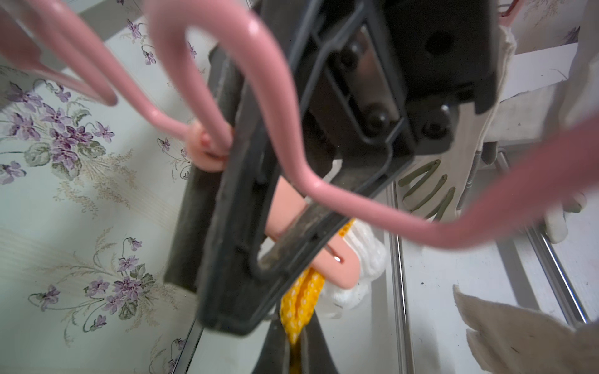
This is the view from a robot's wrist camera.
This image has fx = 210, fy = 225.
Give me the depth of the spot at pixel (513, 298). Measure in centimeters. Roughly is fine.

25 centimeters

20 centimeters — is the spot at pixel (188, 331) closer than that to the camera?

no

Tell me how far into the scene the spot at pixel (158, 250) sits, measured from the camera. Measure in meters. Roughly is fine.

0.35 meters

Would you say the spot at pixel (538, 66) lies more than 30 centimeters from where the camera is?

yes

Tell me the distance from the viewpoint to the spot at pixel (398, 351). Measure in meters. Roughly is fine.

0.26 meters

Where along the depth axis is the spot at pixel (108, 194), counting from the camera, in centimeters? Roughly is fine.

29 centimeters

